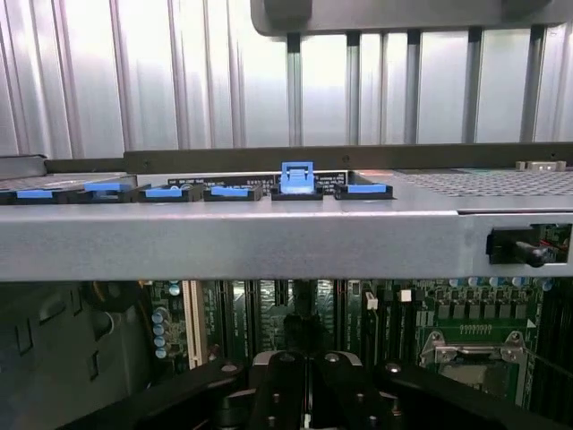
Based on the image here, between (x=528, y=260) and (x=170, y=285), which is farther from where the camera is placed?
(x=170, y=285)

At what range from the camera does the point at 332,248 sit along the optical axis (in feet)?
0.279

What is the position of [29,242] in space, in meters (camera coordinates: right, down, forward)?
(-0.064, 0.006, 0.088)

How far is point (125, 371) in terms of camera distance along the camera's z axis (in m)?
0.231

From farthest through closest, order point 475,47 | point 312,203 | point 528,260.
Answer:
point 475,47
point 312,203
point 528,260

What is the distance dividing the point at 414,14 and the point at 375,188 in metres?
0.181

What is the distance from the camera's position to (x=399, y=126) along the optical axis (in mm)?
242

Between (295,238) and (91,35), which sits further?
(91,35)

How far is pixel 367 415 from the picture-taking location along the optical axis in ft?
0.251

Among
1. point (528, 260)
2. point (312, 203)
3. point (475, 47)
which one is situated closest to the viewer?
point (528, 260)

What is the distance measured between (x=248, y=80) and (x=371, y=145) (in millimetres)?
94

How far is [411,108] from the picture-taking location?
240mm

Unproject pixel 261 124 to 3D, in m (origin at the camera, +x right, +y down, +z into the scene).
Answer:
(-0.017, -0.066, 0.245)

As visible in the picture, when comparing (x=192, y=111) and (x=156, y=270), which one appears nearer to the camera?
(x=156, y=270)

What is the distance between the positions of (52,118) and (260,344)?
221mm

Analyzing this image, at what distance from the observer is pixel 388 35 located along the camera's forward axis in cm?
23.2

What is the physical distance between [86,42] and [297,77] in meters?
0.147

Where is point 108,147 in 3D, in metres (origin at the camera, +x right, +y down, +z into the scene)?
(-0.128, -0.052, 0.253)

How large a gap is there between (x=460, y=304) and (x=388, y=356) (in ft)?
0.206

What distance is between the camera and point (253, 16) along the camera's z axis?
230 mm

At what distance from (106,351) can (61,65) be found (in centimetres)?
19.6

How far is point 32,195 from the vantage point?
108 mm

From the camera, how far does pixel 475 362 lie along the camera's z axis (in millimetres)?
249
